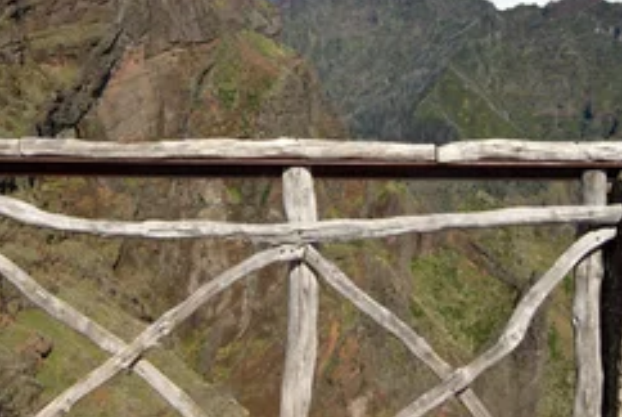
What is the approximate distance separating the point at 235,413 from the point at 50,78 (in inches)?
957

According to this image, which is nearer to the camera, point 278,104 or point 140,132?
point 140,132

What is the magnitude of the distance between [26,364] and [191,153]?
20.3 m

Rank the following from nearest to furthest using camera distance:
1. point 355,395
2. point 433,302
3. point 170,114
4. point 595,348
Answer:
point 595,348
point 355,395
point 170,114
point 433,302

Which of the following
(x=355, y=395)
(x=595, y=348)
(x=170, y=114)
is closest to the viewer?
(x=595, y=348)

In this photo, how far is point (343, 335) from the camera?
50.8 metres

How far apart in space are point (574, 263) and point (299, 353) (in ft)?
4.57

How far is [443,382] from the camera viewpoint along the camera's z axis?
14.3ft

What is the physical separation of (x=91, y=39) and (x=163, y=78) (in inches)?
315

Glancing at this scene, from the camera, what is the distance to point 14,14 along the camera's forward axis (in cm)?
5212

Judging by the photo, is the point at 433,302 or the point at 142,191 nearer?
the point at 142,191

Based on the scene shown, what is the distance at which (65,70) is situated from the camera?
52.0m

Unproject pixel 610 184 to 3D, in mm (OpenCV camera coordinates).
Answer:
(1412, -114, 4161)

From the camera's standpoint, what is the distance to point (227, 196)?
191 ft

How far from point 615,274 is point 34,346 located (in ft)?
81.5

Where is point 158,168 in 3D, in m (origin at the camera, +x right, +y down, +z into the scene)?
(-0.71, -0.20, 4.31)

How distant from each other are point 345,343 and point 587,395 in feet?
153

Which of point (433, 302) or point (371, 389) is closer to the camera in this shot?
point (371, 389)

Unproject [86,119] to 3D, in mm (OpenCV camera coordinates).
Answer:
(-12895, -5216, 52620)

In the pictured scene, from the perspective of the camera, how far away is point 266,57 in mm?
72095

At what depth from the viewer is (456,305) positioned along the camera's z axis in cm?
7368

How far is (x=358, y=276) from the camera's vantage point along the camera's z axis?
5526cm

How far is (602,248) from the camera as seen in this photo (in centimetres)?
425
